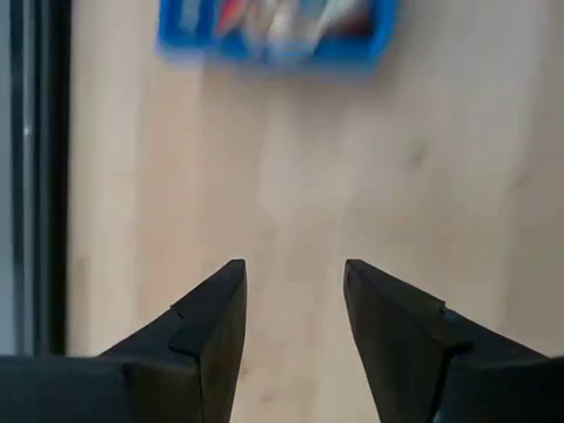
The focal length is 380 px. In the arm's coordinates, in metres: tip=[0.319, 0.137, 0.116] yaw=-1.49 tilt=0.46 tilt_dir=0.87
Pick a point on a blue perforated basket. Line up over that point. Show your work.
Blue perforated basket: at (344, 53)
Where the gripper would land: (353, 241)
Gap right in the picture: about 0.002 m
Gap up in the picture: about 0.094 m
Picture right, in the arm's axes = (cos(yaw), sin(yaw)) = (cos(-1.49), sin(-1.49)) = (0.081, -0.997)
Picture up, in the arm's axes = (-sin(yaw), cos(yaw)) = (0.997, 0.081)
Move = gap right * picture right + gap up * picture up = 0.002 * (0.081, -0.997) + 0.094 * (0.997, 0.081) = (0.094, 0.006) m
Goal = tip + move = (0.319, 0.137) + (0.094, 0.006) = (0.413, 0.143) m
Length of the move = sqrt(0.094^2 + 0.006^2) = 0.094 m
Already lined up (within 0.02 m)? 0.094 >= 0.02, so no
